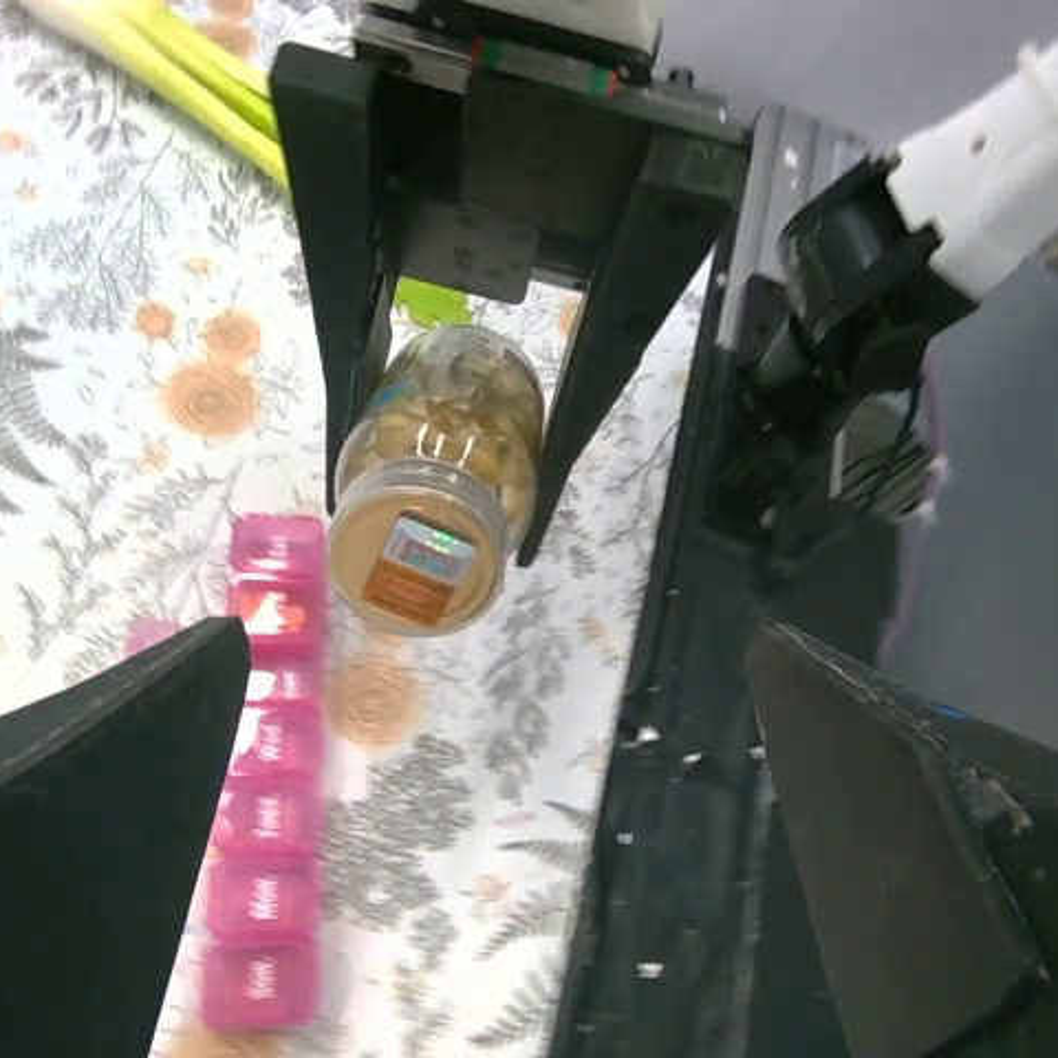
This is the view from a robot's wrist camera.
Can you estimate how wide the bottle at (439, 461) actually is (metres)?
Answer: 0.049
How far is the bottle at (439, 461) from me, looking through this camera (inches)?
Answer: 7.7
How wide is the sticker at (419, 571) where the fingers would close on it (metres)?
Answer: 0.018
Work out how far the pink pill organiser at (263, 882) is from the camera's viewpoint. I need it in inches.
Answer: 12.3
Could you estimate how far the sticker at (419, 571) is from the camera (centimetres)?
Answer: 18.6
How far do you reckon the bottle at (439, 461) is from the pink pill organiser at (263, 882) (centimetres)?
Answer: 19.8
